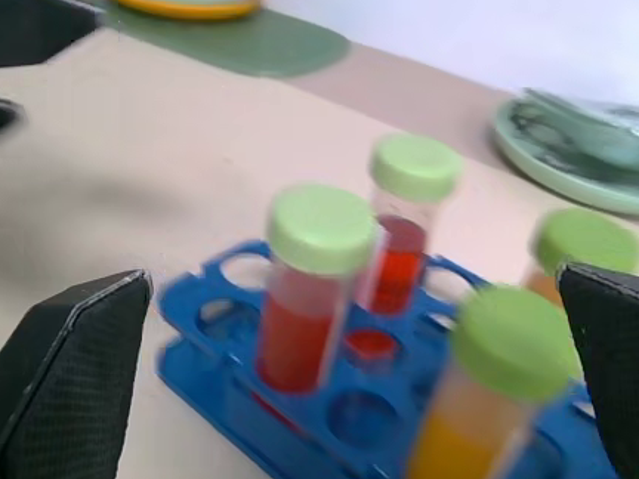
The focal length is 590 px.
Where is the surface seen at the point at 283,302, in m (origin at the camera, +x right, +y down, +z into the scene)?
(-0.012, 0.020, 0.192)

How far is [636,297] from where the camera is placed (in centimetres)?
8.1

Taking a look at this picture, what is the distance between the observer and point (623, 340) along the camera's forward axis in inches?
3.27

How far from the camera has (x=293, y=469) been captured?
0.735 ft

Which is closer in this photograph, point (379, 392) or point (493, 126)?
point (379, 392)

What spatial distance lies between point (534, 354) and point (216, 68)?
53.1 centimetres

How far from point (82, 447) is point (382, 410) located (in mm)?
166

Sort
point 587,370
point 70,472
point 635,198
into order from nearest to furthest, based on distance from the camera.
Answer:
point 70,472 < point 587,370 < point 635,198

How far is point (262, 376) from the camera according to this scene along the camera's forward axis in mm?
219

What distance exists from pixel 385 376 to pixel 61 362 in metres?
0.180

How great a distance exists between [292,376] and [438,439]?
2.35 inches

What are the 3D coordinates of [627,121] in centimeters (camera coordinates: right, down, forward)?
(23.5, -9.0, 45.6)

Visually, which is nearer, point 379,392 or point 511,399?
point 511,399

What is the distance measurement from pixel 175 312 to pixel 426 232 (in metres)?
0.109

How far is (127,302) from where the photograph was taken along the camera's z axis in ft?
0.294

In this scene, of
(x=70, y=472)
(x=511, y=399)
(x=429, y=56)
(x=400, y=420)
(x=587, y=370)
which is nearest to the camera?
(x=70, y=472)

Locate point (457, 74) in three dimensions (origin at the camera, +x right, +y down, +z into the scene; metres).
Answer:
(0.157, -0.189, 0.679)

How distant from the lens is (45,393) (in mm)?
63

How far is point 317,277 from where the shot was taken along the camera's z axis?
17.9 cm

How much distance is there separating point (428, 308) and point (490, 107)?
40.5 cm

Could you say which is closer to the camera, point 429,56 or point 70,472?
point 70,472

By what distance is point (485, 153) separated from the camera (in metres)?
0.525

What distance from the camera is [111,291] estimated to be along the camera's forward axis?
0.085 m
